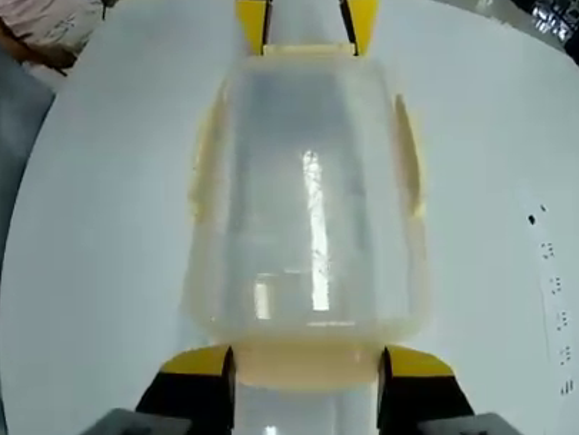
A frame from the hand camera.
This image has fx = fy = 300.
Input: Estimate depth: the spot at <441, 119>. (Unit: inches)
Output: 12.2 in
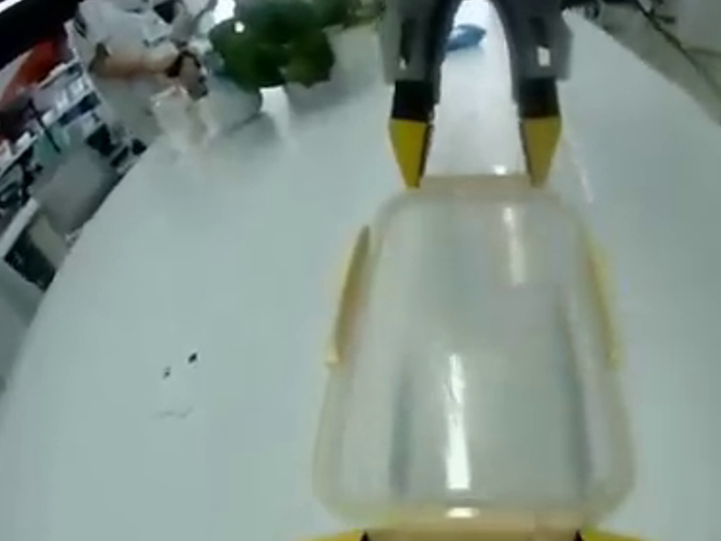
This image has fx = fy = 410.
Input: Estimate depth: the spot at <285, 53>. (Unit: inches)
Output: 24.5 in
